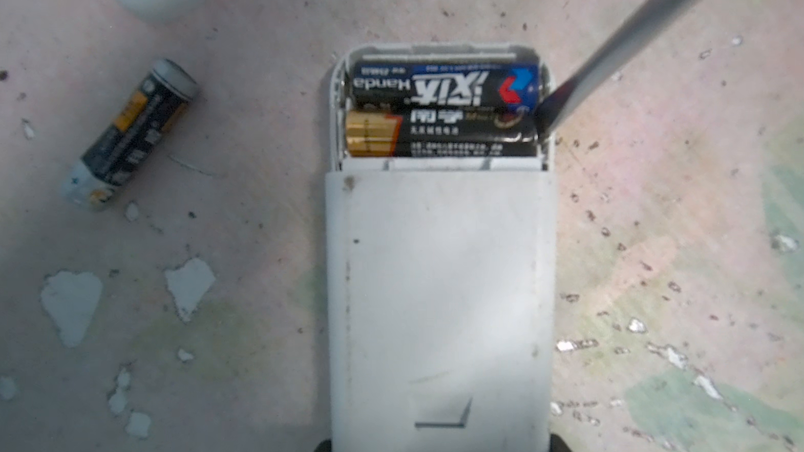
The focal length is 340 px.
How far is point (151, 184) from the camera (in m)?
0.10
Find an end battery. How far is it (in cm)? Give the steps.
Pixel: (165, 91)
Opposite edges: (77, 204), (182, 69)
Span in pixels = sqrt((182 - 77)^2 + (204 - 69)^2) = 171 px
Actual span ≈ 4.2 cm
Distance from the camera = focal length * actual span / span in pixels = 340 * 4.2 / 171 = 8.4 cm
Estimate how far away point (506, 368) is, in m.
0.08
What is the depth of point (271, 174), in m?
0.10
